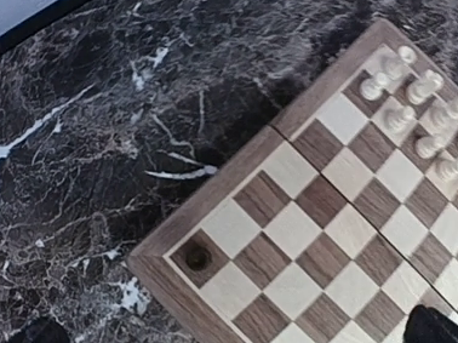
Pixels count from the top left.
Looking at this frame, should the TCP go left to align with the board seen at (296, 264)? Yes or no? no
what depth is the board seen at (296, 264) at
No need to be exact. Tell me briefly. Depth: 11 inches.
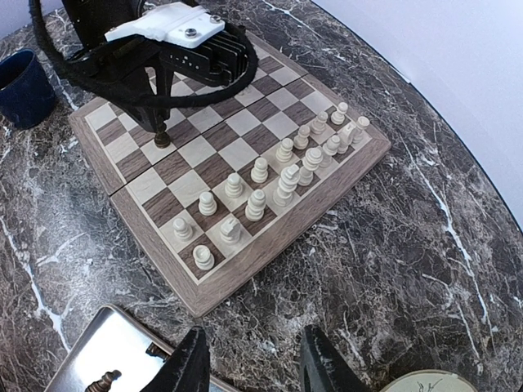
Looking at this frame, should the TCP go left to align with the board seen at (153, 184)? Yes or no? yes
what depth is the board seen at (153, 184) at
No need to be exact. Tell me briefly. Depth: 10 inches.
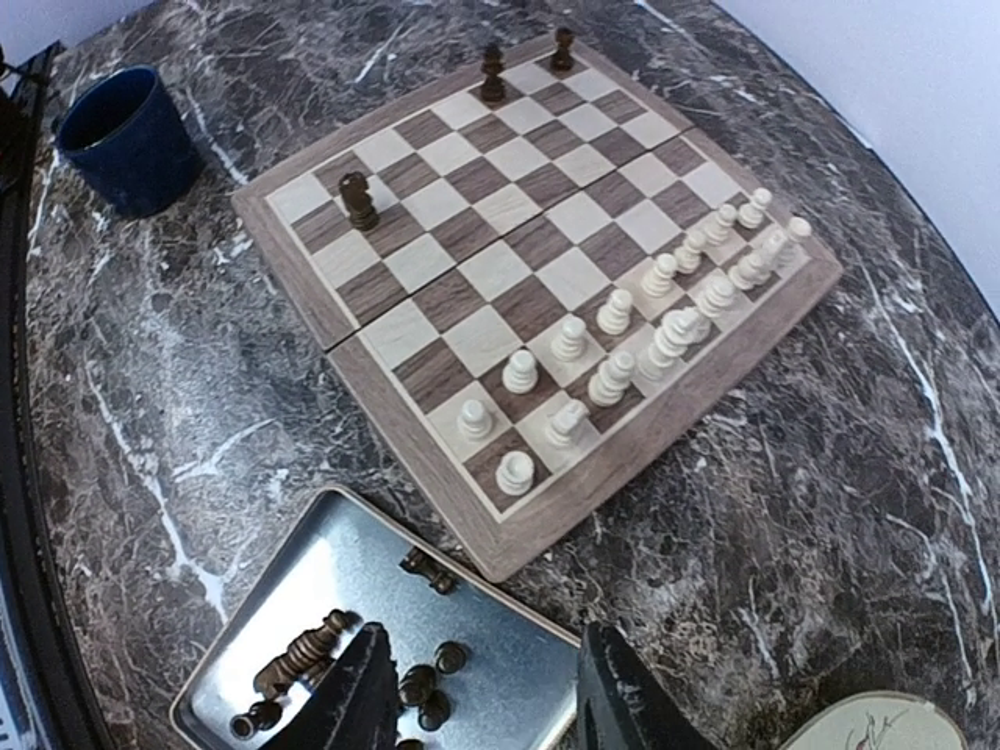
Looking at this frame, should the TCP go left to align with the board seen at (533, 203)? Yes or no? no
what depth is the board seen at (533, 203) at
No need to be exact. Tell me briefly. Depth: 12 inches.
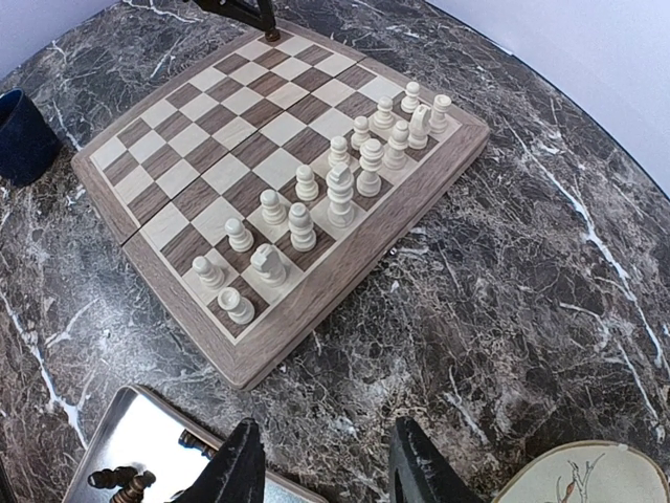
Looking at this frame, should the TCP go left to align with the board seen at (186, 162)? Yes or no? yes
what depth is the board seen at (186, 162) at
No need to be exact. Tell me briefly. Depth: 11 inches.
